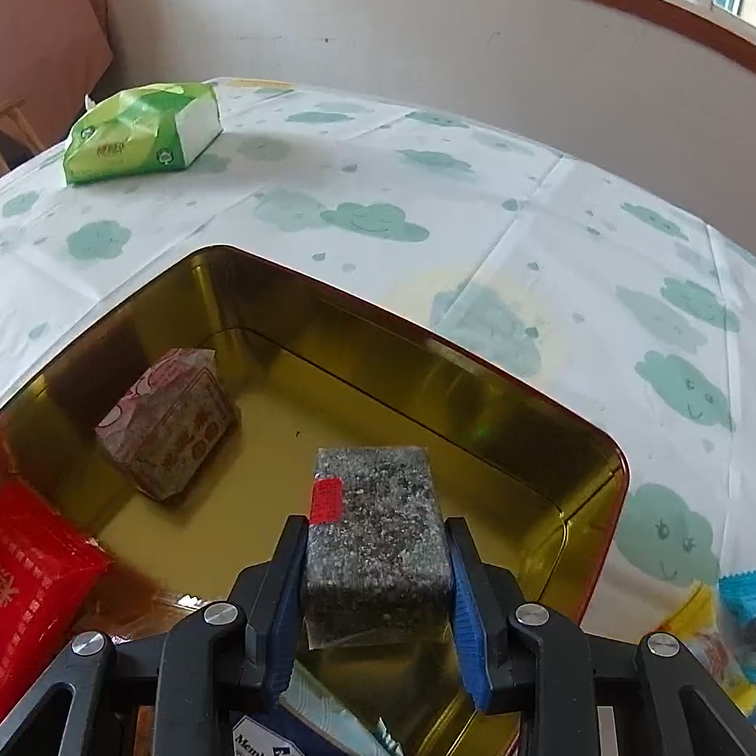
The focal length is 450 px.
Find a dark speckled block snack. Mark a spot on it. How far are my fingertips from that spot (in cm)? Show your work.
Where the fingertips would meet: pixel (377, 536), depth ≈ 12.9 cm
Dark speckled block snack: pixel (378, 578), depth ≈ 9.6 cm
Ahead = object depth - fingertip depth = 9.6 - 12.9 = -3.3 cm
Right of the fingertips ≈ 0.0 cm
Down from the fingertips ≈ 0.1 cm
Straight-line distance = √(ahead² + right² + down²) = √((-3.3)² + 0.0² + 0.1²) = 3.3 cm
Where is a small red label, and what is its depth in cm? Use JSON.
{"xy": [329, 489], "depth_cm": 11.3}
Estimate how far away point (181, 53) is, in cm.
121.0
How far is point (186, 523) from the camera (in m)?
0.150
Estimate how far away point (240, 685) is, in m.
0.063
